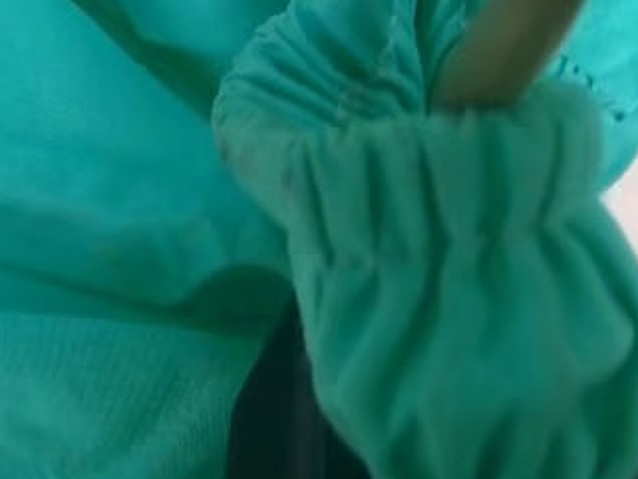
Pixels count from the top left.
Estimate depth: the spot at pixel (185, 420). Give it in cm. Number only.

8.9

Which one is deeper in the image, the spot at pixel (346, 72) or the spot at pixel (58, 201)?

spot at pixel (58, 201)

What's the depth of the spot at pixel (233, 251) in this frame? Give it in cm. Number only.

9.4

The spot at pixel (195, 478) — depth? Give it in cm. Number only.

8.8

